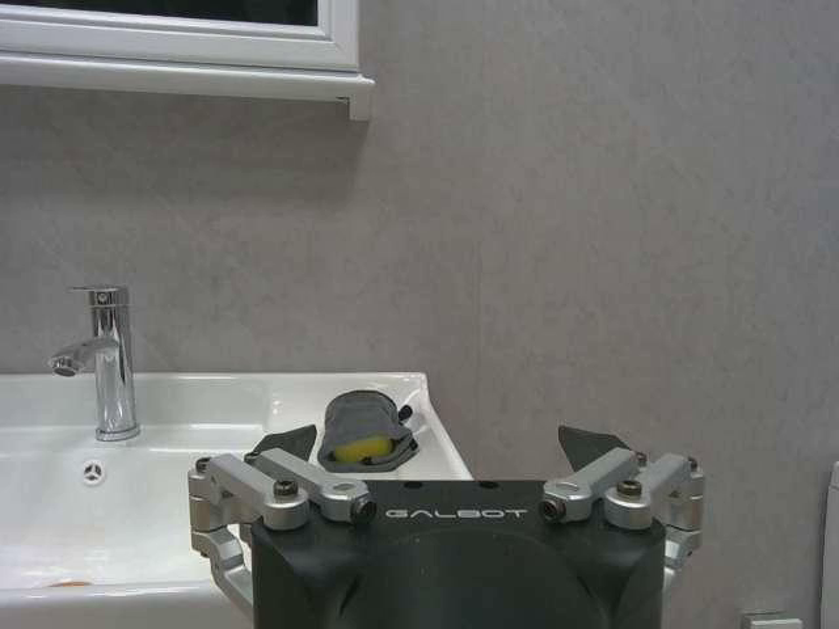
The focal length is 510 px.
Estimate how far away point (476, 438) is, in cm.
78.3
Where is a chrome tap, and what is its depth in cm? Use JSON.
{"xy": [109, 347], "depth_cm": 61.5}
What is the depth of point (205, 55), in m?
0.593
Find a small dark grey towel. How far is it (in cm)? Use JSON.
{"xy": [359, 416], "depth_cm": 58.5}
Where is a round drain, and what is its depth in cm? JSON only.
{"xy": [92, 471], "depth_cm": 58.9}
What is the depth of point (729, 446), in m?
0.831
